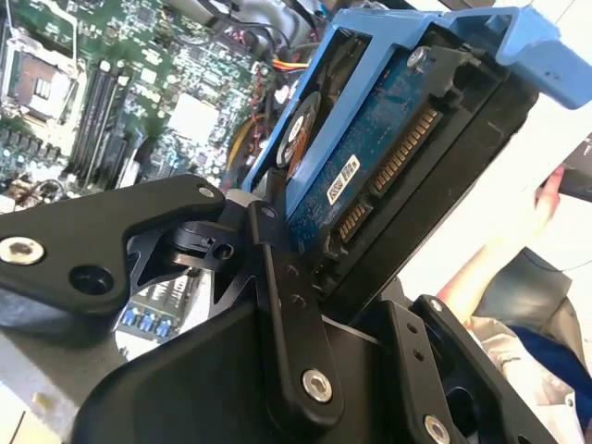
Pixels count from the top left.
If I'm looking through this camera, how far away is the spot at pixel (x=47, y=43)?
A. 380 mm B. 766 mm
A
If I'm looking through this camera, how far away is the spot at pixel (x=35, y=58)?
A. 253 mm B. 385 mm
B
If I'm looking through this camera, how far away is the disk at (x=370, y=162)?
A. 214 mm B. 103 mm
B
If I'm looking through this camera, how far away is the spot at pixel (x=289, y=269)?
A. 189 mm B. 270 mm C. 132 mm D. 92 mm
D
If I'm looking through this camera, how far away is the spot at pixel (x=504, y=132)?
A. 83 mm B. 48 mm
A
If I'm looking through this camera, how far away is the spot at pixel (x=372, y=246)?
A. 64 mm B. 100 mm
B
